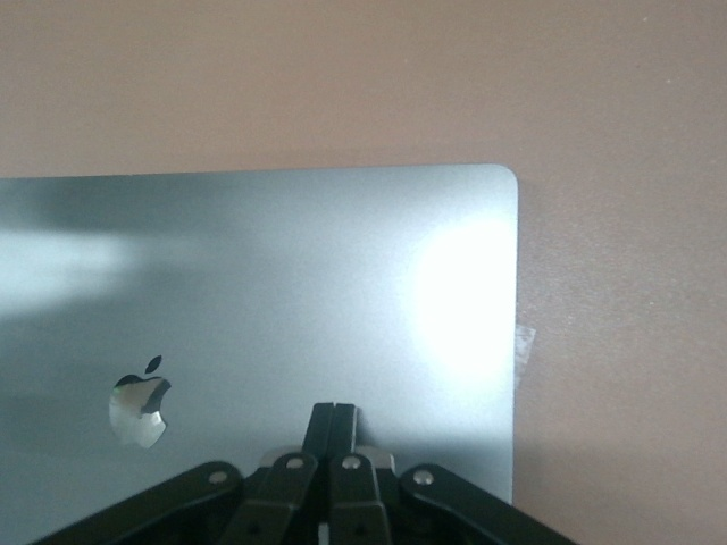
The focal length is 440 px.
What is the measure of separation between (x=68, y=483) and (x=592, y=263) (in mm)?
229

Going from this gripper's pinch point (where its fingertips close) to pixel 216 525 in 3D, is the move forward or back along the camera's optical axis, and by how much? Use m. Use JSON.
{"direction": "back", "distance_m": 0.059}

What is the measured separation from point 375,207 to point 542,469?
11.7 cm

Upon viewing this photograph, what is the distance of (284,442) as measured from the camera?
0.545ft

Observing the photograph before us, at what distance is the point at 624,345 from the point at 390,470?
0.324 feet

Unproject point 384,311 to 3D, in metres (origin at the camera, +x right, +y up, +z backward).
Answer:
(0.007, -0.014, -0.171)

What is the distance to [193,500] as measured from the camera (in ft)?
0.33

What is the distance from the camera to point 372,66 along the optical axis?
0.708ft

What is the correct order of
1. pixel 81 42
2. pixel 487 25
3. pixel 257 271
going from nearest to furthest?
pixel 257 271
pixel 487 25
pixel 81 42

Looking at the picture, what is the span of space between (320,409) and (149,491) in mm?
62

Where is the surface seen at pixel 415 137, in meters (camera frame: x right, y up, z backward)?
(0.022, 0.062, -0.200)

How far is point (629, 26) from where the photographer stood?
0.19 meters

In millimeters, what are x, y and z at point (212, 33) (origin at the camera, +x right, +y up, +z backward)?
(-87, 136, -246)

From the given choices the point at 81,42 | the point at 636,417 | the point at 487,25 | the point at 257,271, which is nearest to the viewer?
the point at 636,417

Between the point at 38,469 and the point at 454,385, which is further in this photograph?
the point at 38,469

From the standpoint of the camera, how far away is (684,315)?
0.16 m

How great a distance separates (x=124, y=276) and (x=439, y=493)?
6.43 inches

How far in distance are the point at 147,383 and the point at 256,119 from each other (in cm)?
13.6

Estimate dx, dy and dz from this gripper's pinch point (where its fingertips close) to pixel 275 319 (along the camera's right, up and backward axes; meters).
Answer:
(-0.026, 0.041, -0.014)

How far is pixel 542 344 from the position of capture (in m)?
0.17

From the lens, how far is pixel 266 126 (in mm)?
222

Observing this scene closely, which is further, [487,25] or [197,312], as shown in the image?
[487,25]

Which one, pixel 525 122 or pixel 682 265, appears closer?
pixel 682 265

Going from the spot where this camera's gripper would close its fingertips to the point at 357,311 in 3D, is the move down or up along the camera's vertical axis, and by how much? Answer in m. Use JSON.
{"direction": "up", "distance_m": 0.045}

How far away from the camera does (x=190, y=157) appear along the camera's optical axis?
8.98 inches

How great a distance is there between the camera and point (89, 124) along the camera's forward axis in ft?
0.83

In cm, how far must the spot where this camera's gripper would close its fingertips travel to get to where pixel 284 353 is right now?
3.7
